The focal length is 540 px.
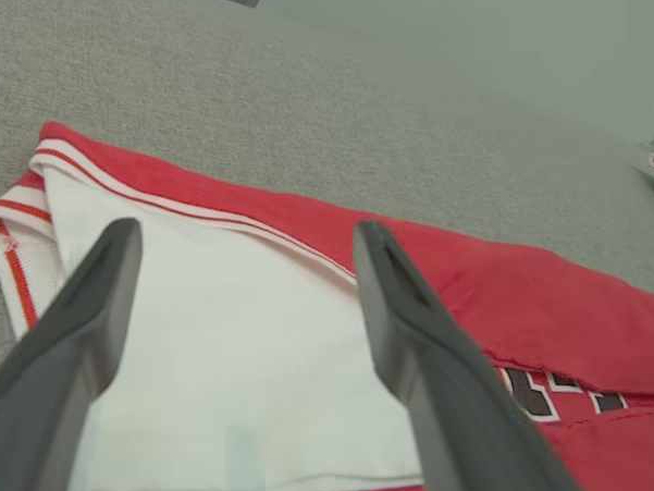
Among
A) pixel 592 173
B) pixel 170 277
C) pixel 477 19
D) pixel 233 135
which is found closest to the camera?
pixel 170 277

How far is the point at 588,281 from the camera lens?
0.999 ft

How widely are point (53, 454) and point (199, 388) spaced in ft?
0.335

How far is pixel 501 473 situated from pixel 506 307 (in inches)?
8.24

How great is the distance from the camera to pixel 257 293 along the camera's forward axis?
0.199 meters

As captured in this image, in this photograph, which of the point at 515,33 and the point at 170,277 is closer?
the point at 170,277

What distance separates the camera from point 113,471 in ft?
0.449

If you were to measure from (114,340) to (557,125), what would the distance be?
538mm

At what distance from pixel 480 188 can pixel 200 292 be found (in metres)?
0.225

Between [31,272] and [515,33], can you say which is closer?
[31,272]

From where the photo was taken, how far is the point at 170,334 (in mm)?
170

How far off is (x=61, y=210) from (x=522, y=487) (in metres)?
0.157

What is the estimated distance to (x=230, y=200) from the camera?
215mm

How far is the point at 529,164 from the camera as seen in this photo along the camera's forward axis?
0.425 m

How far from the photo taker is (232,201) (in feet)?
0.709

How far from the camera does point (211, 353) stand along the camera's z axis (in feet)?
0.570

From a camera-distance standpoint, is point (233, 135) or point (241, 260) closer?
point (241, 260)

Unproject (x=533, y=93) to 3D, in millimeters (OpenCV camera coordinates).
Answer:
(370, -278, 1002)

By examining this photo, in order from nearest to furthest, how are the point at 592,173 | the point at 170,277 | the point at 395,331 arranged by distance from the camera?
the point at 395,331
the point at 170,277
the point at 592,173

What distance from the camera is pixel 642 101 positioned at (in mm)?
1112

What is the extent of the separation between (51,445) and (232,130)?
0.219m

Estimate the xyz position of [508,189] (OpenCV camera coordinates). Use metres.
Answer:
(0.120, -0.039, 0.375)

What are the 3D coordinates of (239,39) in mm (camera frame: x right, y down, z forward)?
(-55, -137, 335)
